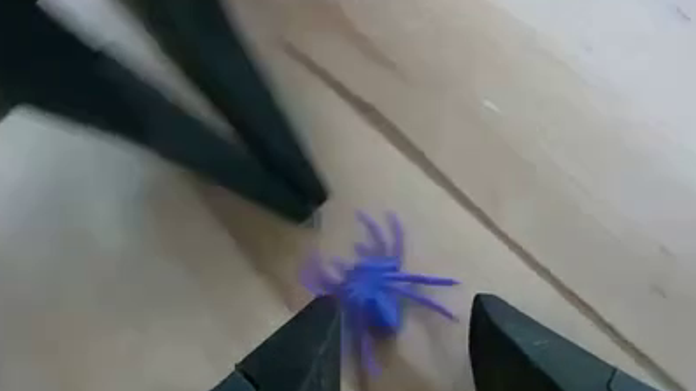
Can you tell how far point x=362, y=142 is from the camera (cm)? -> About 14.3 cm from the camera.
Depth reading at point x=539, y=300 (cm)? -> Approximately 11.4 cm.
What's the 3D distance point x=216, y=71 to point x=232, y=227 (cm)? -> It comes to 4.4 cm.
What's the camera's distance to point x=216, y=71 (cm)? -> It's 11.4 cm away.
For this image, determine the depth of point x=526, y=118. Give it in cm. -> About 13.2 cm from the camera.
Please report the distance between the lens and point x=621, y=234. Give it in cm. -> That's 11.4 cm.
